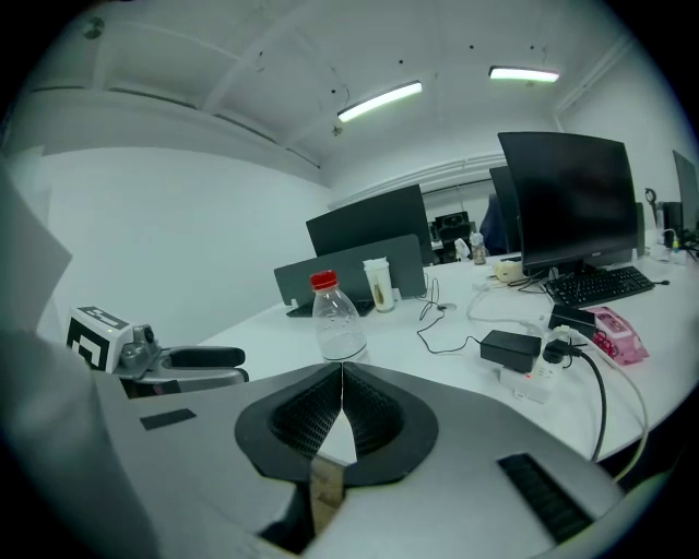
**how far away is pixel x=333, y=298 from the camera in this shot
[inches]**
7.5 in

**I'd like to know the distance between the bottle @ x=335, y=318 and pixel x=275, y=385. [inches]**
4.5 in

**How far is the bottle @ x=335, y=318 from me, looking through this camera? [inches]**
7.2 in

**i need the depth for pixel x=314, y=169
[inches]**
111.6 in

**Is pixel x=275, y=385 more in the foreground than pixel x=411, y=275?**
yes

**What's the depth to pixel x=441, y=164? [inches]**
79.9 in

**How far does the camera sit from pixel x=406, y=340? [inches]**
15.3 in

